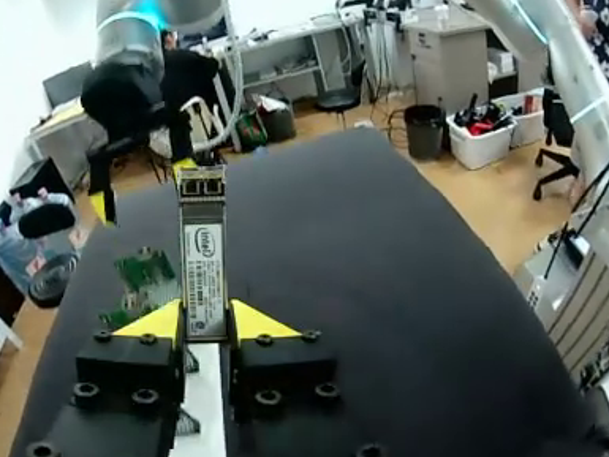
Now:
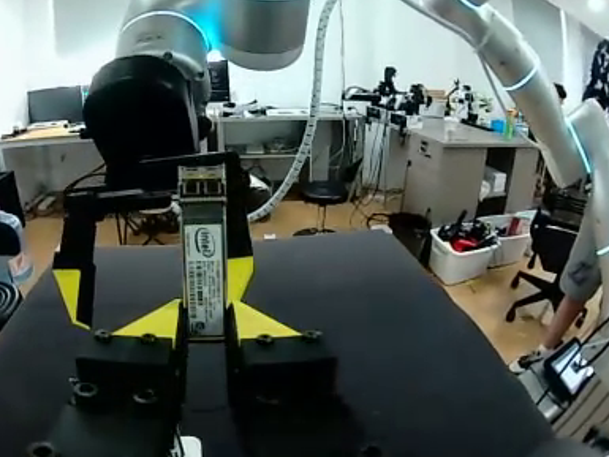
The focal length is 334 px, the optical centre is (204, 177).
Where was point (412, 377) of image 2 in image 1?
[378, 242]
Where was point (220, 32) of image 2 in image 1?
[161, 15]
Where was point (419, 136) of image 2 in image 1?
[416, 29]
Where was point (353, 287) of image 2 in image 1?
[333, 177]
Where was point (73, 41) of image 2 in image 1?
[70, 23]
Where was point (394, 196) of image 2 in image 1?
[410, 90]
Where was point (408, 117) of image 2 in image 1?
[402, 13]
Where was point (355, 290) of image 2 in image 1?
[334, 179]
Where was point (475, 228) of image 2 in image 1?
[489, 110]
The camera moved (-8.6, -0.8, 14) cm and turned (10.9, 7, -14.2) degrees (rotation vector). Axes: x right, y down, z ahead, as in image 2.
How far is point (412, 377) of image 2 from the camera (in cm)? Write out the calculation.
Same point in image 1: (378, 242)
Lens distortion: too large to triangulate
Estimated depth ≈ 28.2 cm
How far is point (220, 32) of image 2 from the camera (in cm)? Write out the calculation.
Same point in image 1: (161, 15)
Lens distortion: too large to triangulate
Estimated depth ≈ 31.6 cm
